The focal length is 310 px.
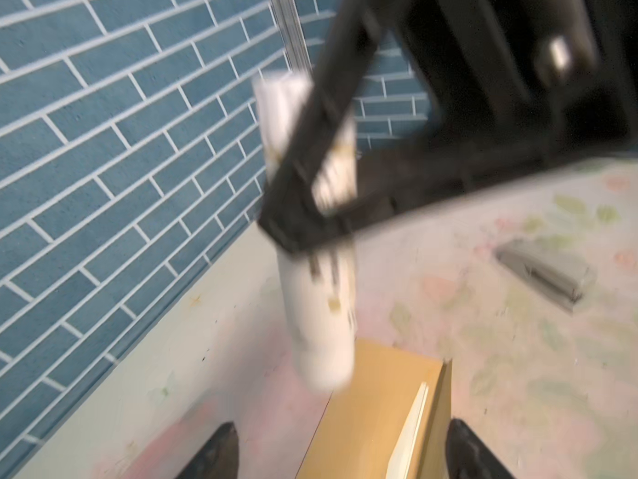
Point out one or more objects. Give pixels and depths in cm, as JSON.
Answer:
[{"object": "white cylindrical plastic tube", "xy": [320, 317], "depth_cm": 9.3}, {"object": "cream-beige paper letter", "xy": [406, 435], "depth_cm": 29.5}]

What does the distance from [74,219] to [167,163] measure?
0.501ft

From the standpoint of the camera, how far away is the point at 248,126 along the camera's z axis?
0.663m

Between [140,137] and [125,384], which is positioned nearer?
[125,384]

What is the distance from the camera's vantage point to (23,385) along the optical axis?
43.4 centimetres

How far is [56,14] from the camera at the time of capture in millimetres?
412

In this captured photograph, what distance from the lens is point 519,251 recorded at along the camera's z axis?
36.6 cm

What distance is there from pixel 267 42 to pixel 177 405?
0.642 metres

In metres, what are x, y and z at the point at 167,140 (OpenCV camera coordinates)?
(-0.247, -0.150, 0.536)

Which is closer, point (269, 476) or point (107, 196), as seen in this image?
point (269, 476)

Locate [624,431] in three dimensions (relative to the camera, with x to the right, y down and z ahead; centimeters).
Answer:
(26.6, 15.5, 24.2)

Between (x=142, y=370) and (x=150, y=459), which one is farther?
(x=142, y=370)

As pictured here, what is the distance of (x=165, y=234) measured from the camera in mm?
558

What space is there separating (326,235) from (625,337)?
0.393 m

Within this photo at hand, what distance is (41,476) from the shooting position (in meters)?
0.394

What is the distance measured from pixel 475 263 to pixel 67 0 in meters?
0.607

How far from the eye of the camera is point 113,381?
468 millimetres

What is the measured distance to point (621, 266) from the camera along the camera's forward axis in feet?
1.138
